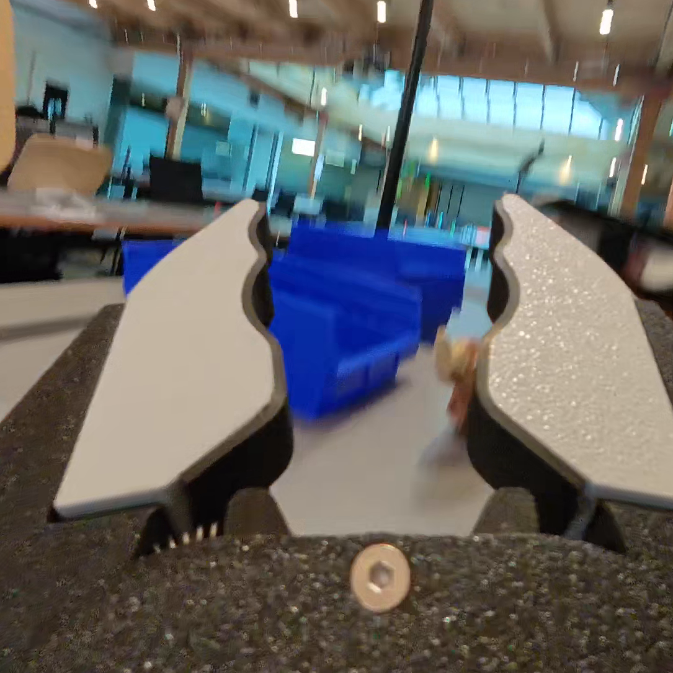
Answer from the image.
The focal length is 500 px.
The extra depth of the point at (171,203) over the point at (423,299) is two hundred forty-one centimetres.
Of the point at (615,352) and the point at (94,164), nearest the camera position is the point at (615,352).
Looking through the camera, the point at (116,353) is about nine centimetres away.
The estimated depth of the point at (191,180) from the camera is three hundred thirty-nine centimetres.
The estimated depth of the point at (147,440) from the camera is seven centimetres.
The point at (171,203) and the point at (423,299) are two hundred eighty-two centimetres apart.
